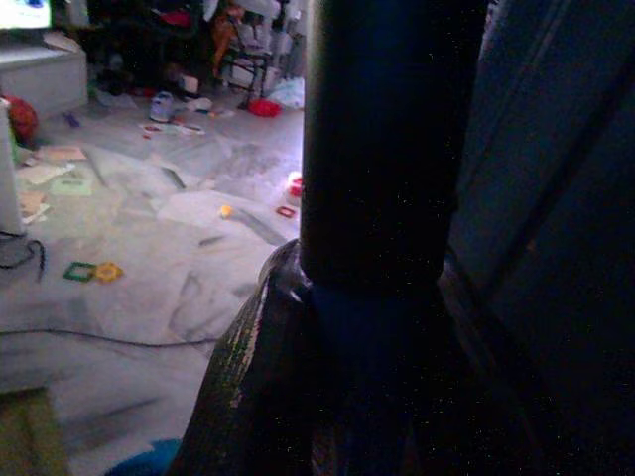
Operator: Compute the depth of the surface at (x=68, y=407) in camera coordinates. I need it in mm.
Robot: Approximately 850 mm.
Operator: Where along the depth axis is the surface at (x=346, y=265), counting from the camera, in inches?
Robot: Somewhere near 2.5 in.
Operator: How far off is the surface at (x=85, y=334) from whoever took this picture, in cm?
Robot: Estimated at 99.0 cm.
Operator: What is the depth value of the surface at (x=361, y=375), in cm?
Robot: Estimated at 7.2 cm.
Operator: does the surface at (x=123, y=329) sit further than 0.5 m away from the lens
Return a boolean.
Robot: True
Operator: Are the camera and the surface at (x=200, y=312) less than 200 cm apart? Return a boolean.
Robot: True
